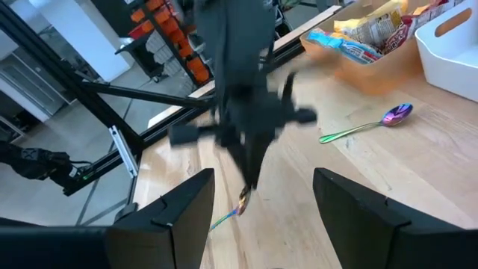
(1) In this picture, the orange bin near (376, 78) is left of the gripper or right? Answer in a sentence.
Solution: Relative to the end effector, the orange bin near (376, 78) falls on the right.
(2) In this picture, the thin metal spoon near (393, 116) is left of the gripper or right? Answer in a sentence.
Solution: Relative to the end effector, the thin metal spoon near (393, 116) falls on the right.
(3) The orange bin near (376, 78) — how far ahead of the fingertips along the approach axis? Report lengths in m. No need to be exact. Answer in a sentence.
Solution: Ignoring sideways offset, the orange bin near (376, 78) is ahead of the fingertips along the gripper's pointing direction by 0.29 m.
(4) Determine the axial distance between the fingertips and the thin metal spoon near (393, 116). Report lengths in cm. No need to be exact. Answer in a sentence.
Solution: The approach-axis offset between the TCP and the thin metal spoon near (393, 116) is 23 cm.
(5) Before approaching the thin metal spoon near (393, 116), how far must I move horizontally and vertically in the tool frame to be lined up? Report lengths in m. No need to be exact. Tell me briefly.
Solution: It's 0.21 m right and 0.04 m down.
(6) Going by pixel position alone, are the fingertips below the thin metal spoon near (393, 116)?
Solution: Yes.
